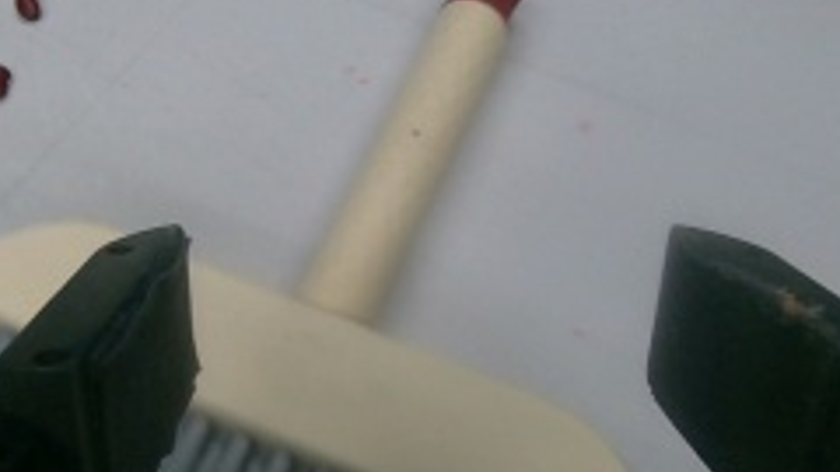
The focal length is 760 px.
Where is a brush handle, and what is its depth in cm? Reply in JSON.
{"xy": [355, 263], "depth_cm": 20.2}
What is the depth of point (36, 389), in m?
0.07
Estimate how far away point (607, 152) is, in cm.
23.4
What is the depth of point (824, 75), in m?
0.26
